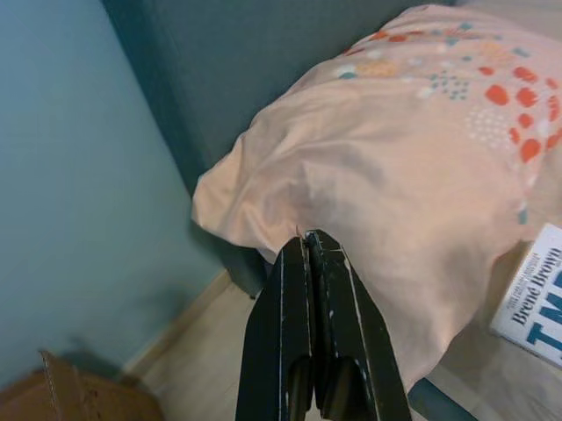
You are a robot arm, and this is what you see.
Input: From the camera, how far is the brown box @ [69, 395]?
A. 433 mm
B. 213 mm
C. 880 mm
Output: A.
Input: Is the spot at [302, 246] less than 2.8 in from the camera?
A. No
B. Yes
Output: A.
